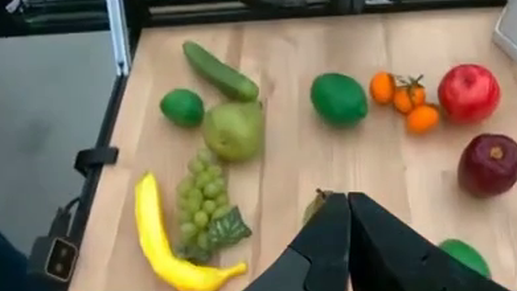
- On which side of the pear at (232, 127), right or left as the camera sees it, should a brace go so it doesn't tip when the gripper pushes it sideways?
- Left.
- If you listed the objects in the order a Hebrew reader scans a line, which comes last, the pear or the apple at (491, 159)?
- The pear.
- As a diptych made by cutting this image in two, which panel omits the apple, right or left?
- Left.
